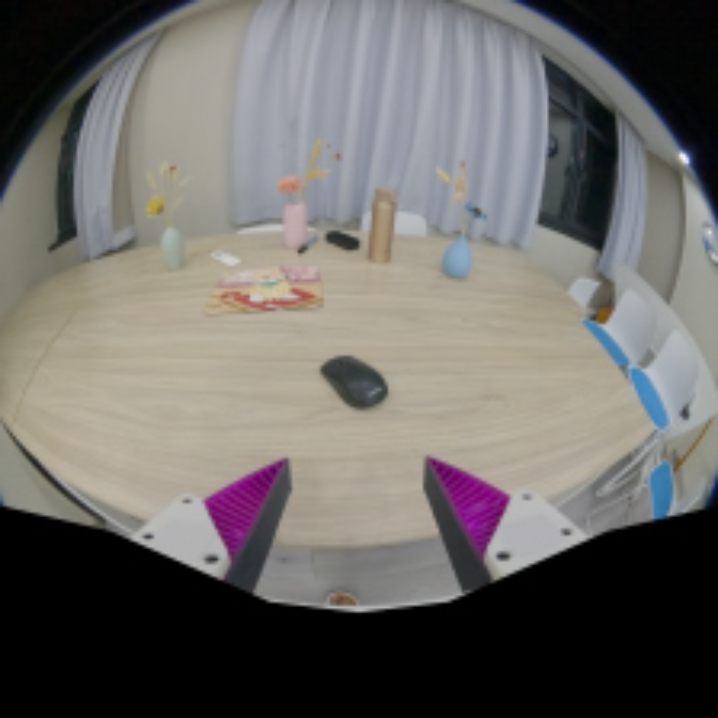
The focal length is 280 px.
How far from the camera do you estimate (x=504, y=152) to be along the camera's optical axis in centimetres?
105.9

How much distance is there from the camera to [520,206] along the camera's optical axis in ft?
4.23

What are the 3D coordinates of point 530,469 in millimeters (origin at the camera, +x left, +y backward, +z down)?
(-240, -317, 157)

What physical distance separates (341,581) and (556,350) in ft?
3.24

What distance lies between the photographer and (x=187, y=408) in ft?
1.12

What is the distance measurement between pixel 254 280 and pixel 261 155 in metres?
0.89

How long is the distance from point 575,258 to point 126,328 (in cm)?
248.7

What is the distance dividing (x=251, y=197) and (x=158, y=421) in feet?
4.03

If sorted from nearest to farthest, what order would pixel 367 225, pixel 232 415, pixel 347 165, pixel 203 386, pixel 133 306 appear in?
pixel 232 415 < pixel 203 386 < pixel 133 306 < pixel 347 165 < pixel 367 225

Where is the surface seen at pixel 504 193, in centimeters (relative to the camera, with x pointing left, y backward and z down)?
(-82.1, -122.1, -92.7)

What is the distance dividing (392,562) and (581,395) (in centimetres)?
84.5

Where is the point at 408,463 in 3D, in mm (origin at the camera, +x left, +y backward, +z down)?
(-60, -323, 129)

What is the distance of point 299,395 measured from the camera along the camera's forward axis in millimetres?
387

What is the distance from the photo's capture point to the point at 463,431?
36.5 centimetres

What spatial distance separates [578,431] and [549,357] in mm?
203

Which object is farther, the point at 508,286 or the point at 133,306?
the point at 508,286

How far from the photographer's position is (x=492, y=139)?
3.173ft

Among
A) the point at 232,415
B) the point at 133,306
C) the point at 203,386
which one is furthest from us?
the point at 133,306

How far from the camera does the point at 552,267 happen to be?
1579 millimetres

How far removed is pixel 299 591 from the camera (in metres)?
0.70

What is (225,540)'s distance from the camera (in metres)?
0.08

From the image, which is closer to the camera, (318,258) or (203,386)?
(203,386)
